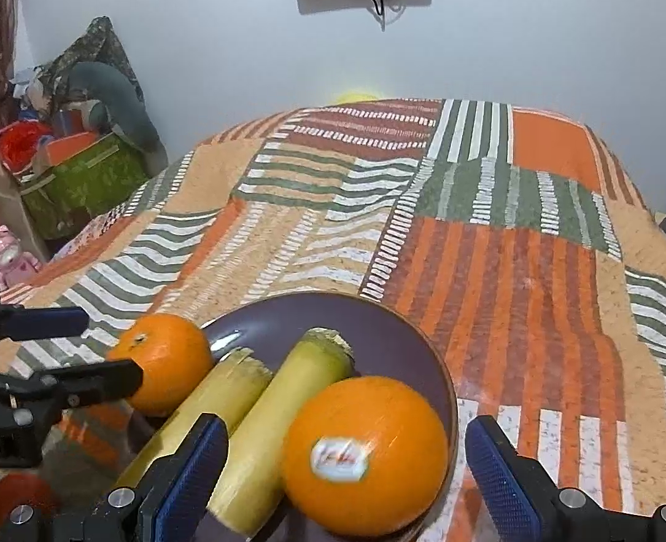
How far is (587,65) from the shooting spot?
0.840m

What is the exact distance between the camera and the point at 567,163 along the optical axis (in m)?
0.382

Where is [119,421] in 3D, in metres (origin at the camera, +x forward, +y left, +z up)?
(0.215, 0.148, -0.097)

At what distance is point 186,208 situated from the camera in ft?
1.500

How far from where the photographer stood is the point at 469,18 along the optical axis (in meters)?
0.897

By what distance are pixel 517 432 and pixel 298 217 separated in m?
0.291

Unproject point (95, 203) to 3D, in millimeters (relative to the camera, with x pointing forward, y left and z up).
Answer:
(1270, 928, 296)

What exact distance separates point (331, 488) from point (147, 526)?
0.071 metres

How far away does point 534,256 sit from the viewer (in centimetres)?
27.8

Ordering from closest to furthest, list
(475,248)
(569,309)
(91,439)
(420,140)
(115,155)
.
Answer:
1. (91,439)
2. (569,309)
3. (475,248)
4. (420,140)
5. (115,155)

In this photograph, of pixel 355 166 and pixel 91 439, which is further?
pixel 355 166

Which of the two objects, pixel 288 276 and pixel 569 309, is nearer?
pixel 569 309

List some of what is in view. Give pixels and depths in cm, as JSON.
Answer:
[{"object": "dark purple plate", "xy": [356, 319], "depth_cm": 23.0}, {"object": "white sticker", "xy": [365, 454], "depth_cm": 11.3}, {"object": "plain orange", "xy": [166, 362], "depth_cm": 18.9}]

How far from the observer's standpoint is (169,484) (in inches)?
2.83

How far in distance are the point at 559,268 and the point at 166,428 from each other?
0.977 ft

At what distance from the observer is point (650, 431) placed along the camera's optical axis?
0.455 feet

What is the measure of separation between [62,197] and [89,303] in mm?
1189

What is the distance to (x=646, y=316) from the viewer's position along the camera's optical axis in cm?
22.6
